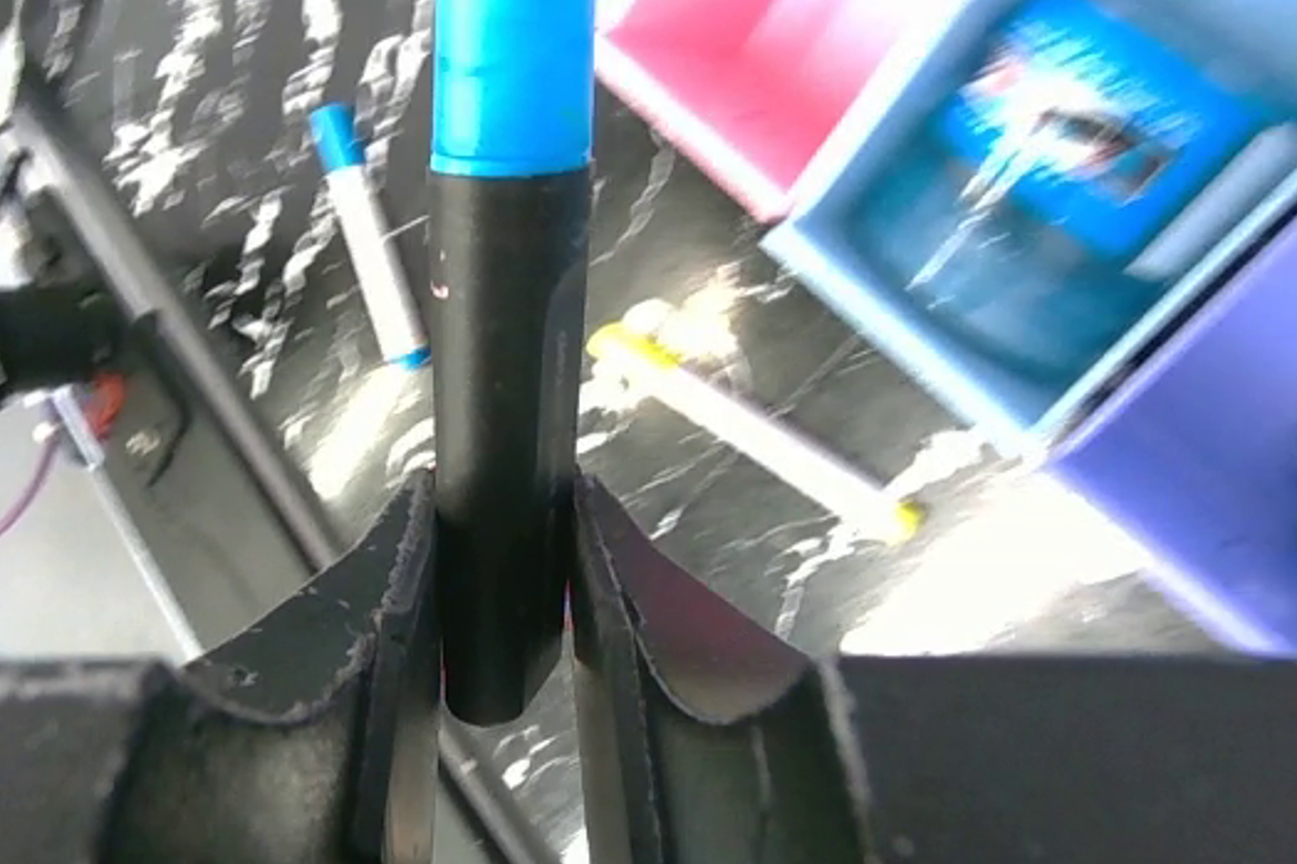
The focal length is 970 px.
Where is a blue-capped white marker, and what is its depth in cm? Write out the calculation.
Position in the image: (402, 342)
Endpoints: (323, 106), (410, 367)
Span in pixels = √((410 − 323)² + (367 − 106)²) = 275 px
True span ≈ 12.2 cm
Depth = focal length × true span ÷ span in pixels = 970 × 12.2 ÷ 275 = 43.0 cm
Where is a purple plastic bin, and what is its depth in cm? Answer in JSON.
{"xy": [1189, 459], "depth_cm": 24.1}
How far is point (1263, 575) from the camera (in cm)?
20.4
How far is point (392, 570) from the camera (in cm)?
10.1
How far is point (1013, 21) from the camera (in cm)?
20.7
